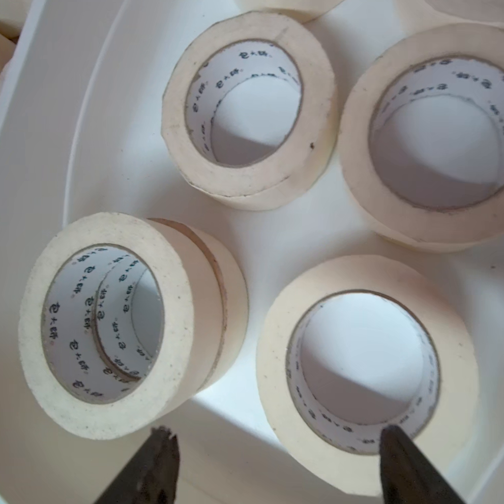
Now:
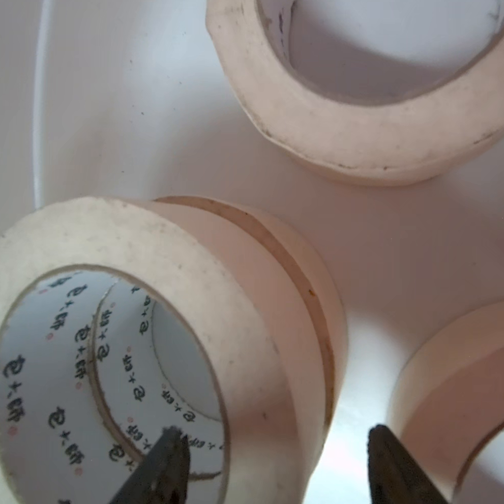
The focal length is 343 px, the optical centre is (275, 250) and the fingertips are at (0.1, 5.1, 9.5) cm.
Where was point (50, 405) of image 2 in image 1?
[71, 337]
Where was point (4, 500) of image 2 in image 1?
[46, 378]
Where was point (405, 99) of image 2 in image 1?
[252, 164]
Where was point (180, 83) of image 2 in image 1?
[150, 160]
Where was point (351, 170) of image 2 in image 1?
[230, 198]
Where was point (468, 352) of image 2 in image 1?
[292, 282]
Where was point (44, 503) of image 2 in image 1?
[68, 380]
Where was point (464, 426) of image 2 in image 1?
[288, 317]
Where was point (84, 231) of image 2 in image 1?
[98, 228]
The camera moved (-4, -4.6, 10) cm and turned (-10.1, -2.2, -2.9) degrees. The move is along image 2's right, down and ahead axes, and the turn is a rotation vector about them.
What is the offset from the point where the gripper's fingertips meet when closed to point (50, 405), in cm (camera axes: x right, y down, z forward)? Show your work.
In image 1: (71, 337)
Lens distortion: small
Without the rotation = (71, 337) rotated by (10.1, 2.2, 2.9) degrees = (91, 264)
Shift in y = 264 − 405 = -141 px
Pixels from centre = 264 − 250 = 14 px
Depth = (focal length × move down − pixels from centre × move ahead) / shift = (343 × (-4.6) − 14 × 10) / (-141) = (-1577.8 − 140) / (-141) = -1717.8 / (-141) = 12.2 cm
Right of the camera ≈ -8.0 cm
Down from the camera ≈ 5.1 cm
From the fingertips = (right, down, depth) − fingertips = (-8.0, 5.1, 12.2) − (0.1, 5.1, 9.5) = (-8.1, 0.0, 2.7) cm
Would closing now pinch that exact spot? no
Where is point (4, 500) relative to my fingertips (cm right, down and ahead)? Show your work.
In image 1: (46, 378)
Lens distortion: small
Without the rotation = (46, 378) rotated by (10.1, 2.2, 2.9) degrees = (70, 300)
Shift in y = 300 − 500 = -200 px
Pixels from centre = 300 − 250 = 50 px
Depth = (focal length × move down − pixels from centre × move ahead) / shift = (343 × (-4.6) − 50 × 10) / (-200) = (-1577.8 − 500) / (-200) = -2077.8 / (-200) = 10.4 cm
Right of the camera ≈ -8.3 cm
Down from the camera ≈ 7.1 cm
From the fingertips = (right, down, depth) − fingertips = (-8.3, 7.1, 10.4) − (0.1, 5.1, 9.5) = (-8.4, 2.0, 0.9) cm
Would closing now pinch that exact spot? no
